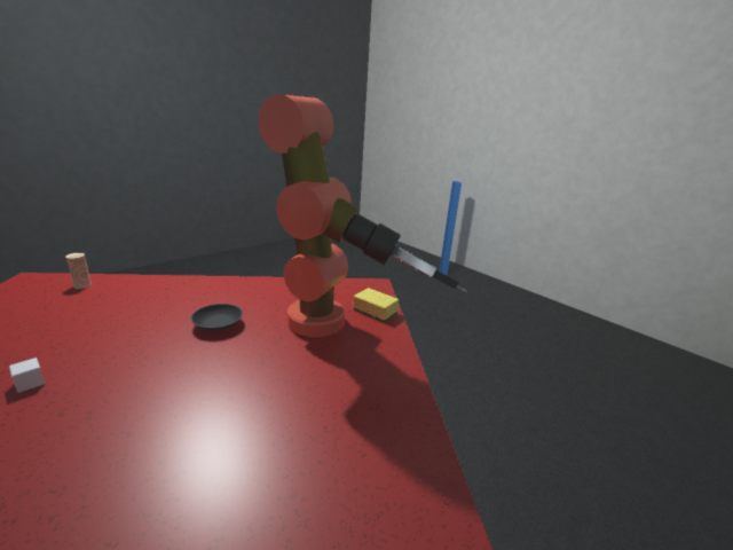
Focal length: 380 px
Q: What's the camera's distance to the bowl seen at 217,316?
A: From the lens, the bowl seen at 217,316 is about 83.5 centimeters away.
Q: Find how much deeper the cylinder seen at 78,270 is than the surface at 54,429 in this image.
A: The cylinder seen at 78,270 is more remote from the camera than the surface at 54,429 by 36.9 centimeters.
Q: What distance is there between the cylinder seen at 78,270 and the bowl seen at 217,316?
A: The direct distance between the cylinder seen at 78,270 and the bowl seen at 217,316 works out to 37.6 centimeters.
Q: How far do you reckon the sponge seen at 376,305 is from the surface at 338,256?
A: The distance separating the sponge seen at 376,305 and the surface at 338,256 is roughly 15.0 centimeters.
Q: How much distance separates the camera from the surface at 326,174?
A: The surface at 326,174 is at a depth of 67.7 centimeters.
